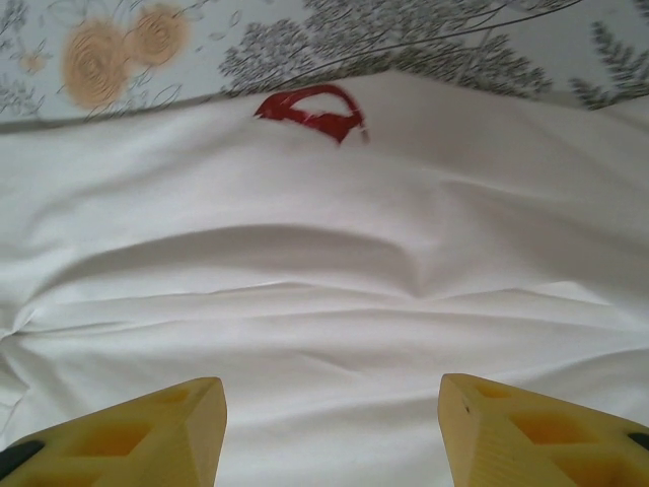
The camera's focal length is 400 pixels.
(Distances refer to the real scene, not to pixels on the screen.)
- Between the point at 370,109 and the point at 195,470, what's the distance? Roughly is fine.
- 149 millimetres.
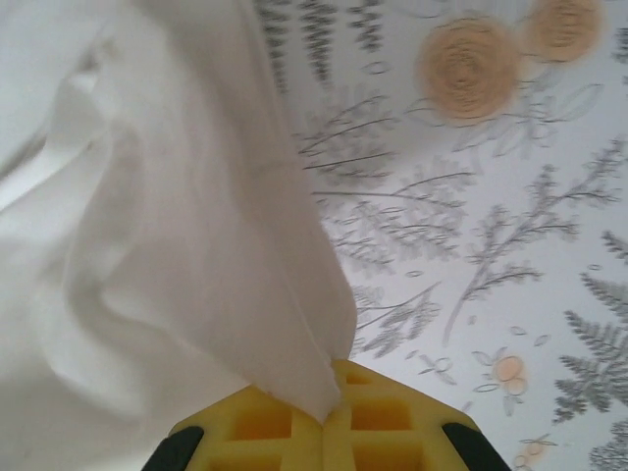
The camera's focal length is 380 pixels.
- Between the point at 317,63 and the point at 242,18, what's the distance? Roughly is fine.
- 32 millimetres.
